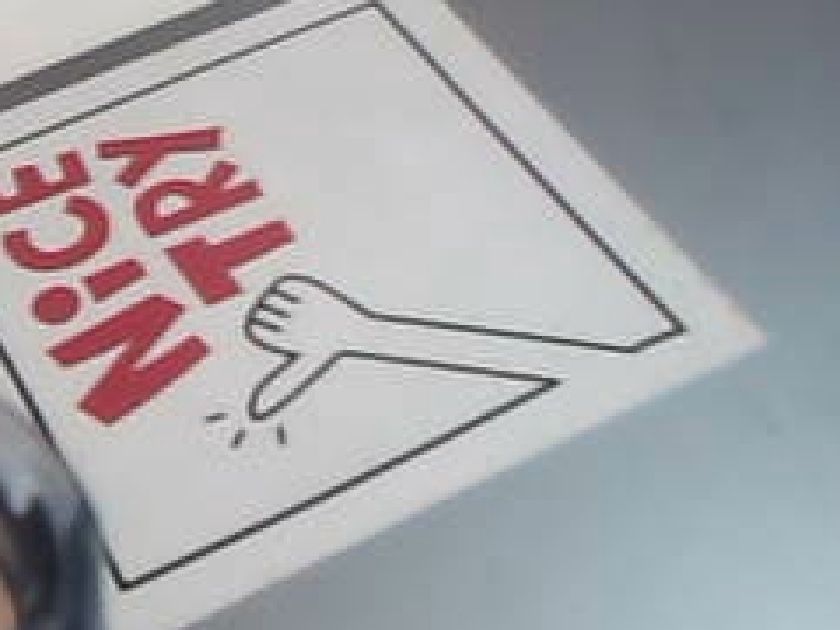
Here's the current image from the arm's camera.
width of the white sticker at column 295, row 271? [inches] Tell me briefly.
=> About 3.3 in across.
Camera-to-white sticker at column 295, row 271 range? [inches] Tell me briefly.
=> Approximately 8.3 in.
